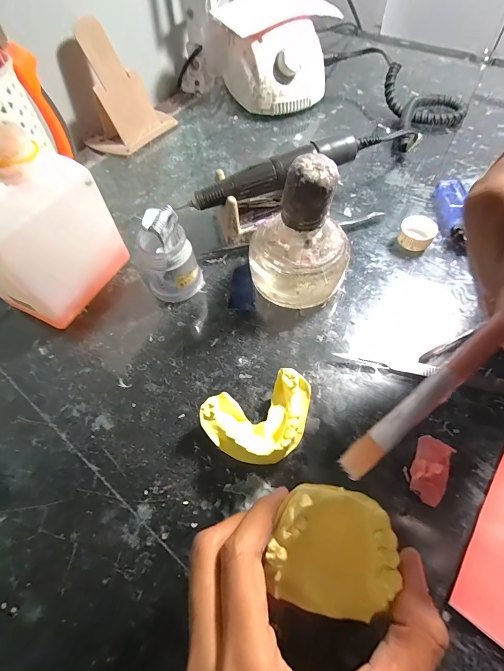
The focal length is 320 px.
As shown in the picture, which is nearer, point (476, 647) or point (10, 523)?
point (476, 647)

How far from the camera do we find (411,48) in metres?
0.482

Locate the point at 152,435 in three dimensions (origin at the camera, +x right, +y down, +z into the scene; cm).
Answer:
(-6.7, 6.7, 21.6)

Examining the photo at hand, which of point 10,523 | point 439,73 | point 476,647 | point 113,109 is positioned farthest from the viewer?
point 439,73

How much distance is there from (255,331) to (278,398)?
62 mm

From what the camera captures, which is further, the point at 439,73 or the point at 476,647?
the point at 439,73

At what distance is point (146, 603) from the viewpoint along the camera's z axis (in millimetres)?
171

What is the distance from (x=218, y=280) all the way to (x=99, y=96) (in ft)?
0.875

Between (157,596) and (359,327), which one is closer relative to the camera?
(157,596)

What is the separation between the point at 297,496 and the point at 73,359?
19.6 centimetres

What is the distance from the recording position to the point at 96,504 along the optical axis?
0.645 feet

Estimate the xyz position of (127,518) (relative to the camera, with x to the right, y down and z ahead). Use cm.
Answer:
(-7.5, 11.0, 19.3)

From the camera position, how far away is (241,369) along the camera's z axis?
0.775ft

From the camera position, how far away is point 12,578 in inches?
7.11

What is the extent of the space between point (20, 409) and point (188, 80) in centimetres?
47.6

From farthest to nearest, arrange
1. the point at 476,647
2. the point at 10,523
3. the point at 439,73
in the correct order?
1. the point at 439,73
2. the point at 10,523
3. the point at 476,647

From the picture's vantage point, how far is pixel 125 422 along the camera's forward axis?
0.724ft

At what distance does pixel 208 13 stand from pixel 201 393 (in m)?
0.447

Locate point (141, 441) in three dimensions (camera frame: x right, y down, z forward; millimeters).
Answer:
(-74, 71, 214)

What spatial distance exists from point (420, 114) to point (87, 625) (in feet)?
1.752

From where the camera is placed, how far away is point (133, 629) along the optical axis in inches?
6.54

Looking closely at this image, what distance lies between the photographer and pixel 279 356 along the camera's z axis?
0.240m

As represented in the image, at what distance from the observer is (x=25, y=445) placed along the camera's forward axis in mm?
217
